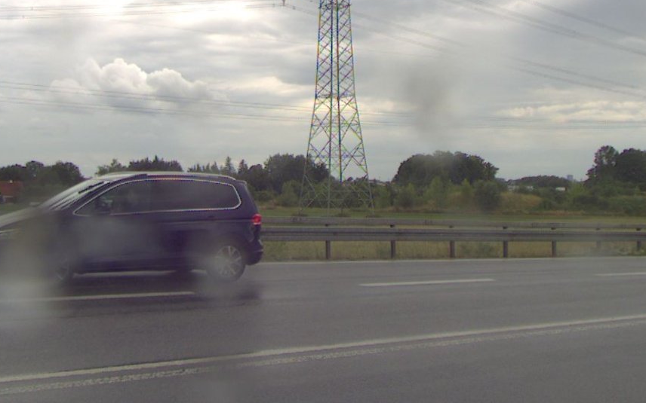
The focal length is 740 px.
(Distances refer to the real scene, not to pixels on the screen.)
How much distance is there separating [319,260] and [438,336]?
7.33 meters

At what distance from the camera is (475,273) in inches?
522

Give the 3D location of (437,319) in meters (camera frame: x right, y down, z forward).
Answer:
(1.25, 1.26, 8.52)

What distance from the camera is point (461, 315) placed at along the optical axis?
8.66 meters

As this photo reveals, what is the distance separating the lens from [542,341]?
751 centimetres

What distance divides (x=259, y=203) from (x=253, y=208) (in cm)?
37

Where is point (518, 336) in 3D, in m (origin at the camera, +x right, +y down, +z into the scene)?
(1.93, 1.30, 7.74)

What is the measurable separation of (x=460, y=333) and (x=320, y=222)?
31.2 ft

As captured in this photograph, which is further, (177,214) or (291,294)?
(177,214)

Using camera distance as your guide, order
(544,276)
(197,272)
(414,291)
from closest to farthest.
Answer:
(414,291), (197,272), (544,276)

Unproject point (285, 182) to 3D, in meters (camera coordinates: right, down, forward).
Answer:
(-0.64, -0.30, 12.49)

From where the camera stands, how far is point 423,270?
45.2ft

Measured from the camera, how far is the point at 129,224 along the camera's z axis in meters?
10.5

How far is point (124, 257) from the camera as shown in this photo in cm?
1052

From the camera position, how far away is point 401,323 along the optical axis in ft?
25.6

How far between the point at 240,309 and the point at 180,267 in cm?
389

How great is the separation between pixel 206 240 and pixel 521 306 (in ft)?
15.1

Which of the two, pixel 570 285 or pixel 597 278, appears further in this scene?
pixel 597 278

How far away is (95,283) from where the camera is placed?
33.1 ft

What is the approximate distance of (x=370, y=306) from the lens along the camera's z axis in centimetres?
913

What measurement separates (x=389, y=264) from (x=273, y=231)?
3000 millimetres

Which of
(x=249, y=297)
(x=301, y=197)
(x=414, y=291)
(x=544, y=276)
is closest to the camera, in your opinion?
(x=249, y=297)

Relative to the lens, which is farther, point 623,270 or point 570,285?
point 623,270
